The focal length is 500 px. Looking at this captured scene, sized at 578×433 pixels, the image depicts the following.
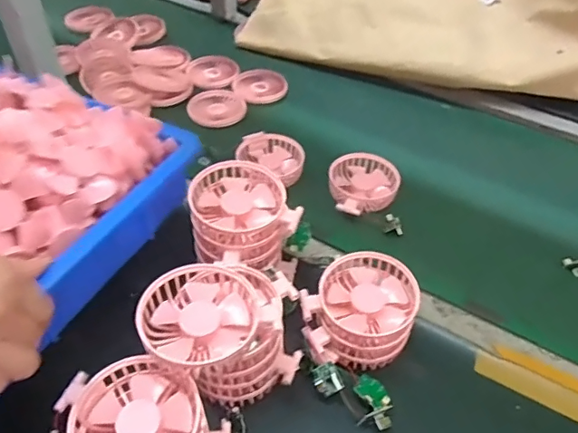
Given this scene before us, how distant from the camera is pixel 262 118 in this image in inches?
31.03

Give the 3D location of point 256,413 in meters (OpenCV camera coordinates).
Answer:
(-0.030, 0.182, 0.465)

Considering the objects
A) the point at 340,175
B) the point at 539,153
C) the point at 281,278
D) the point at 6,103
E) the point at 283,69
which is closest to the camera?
the point at 281,278

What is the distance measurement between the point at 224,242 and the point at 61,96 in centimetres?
22.7

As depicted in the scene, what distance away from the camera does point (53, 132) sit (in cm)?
43.5

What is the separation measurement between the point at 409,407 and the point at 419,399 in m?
0.01

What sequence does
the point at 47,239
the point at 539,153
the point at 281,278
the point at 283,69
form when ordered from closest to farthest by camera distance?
the point at 47,239 < the point at 281,278 < the point at 539,153 < the point at 283,69

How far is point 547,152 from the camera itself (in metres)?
0.76

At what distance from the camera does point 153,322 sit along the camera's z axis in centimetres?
38.9

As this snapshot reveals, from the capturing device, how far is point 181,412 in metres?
0.38

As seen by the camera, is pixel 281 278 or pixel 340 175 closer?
pixel 281 278

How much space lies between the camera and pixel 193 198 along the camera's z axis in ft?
1.57

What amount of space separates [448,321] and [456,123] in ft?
1.30

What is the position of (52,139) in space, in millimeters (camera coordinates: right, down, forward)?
(-206, -67, 440)

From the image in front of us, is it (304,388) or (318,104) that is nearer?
(304,388)

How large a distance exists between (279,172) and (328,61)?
0.32 metres

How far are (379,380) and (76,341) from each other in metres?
0.29

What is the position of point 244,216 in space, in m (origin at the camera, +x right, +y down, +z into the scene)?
(-0.042, 0.000, 0.475)

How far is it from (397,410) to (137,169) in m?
0.32

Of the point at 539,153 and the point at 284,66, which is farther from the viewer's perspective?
the point at 284,66

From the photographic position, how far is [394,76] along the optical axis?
861mm

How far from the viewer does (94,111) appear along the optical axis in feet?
1.63

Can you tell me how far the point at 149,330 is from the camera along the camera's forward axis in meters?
0.39
